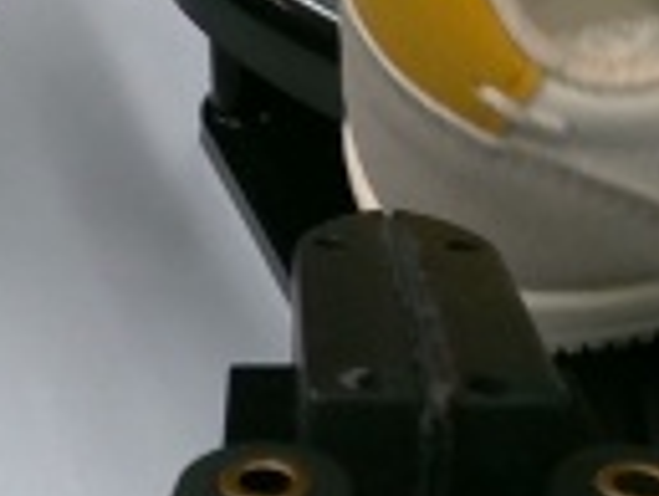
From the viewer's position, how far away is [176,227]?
0.32 metres

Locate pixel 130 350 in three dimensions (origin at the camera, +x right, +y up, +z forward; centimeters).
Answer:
(-5.3, -2.7, 29.4)

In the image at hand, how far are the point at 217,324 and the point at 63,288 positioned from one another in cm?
4.4

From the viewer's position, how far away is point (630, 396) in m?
0.17

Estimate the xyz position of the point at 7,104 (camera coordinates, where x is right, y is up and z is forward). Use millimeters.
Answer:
(-104, 46, 351)

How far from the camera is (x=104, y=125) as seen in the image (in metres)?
0.34

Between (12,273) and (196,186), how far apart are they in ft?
0.20

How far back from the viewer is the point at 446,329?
87mm

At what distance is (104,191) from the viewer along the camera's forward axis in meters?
0.33

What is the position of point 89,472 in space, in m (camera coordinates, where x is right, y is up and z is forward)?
(-0.059, -0.055, 0.271)

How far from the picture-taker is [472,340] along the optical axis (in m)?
0.09

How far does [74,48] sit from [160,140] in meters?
0.05

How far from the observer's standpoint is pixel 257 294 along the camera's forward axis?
0.31 metres

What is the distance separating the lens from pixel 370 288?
0.09 m

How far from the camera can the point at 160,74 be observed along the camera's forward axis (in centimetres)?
36.2
